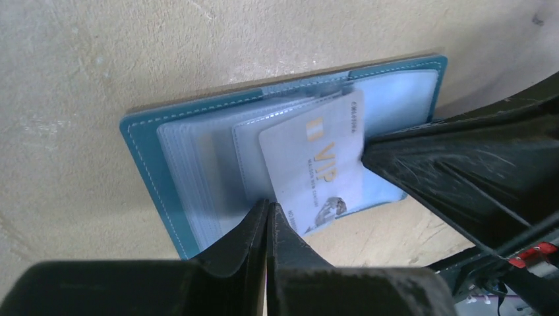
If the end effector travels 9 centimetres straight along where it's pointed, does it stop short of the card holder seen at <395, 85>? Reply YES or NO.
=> NO
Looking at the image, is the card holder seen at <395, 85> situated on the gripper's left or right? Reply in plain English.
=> I'm going with right.
